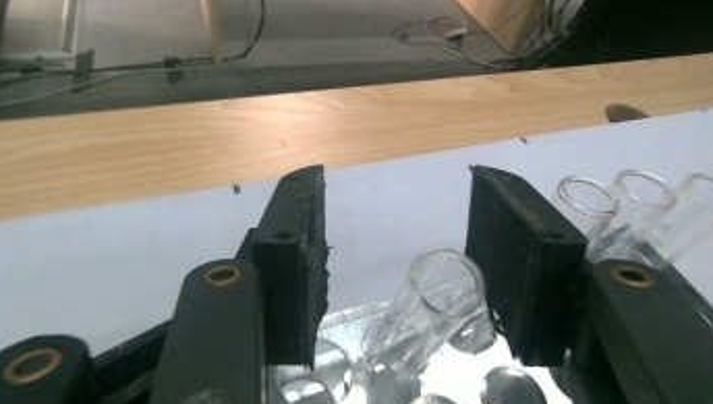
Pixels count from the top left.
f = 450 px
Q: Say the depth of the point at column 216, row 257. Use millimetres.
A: 217
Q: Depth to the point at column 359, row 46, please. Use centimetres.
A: 169.5
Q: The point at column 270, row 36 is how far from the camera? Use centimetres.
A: 165.4
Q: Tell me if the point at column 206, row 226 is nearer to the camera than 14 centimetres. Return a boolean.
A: false
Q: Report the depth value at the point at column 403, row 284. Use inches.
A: 8.8
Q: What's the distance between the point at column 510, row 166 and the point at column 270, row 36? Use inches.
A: 60.6
